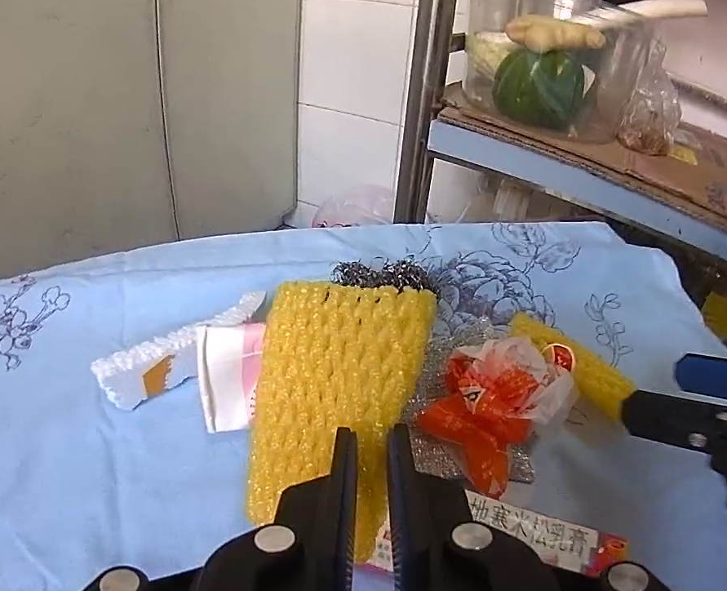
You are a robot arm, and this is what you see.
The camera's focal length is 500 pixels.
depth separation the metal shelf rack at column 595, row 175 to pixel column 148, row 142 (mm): 304
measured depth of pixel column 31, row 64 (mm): 507
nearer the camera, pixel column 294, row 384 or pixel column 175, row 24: pixel column 294, row 384
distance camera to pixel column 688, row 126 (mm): 653
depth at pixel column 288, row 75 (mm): 1008
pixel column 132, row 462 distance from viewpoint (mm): 204
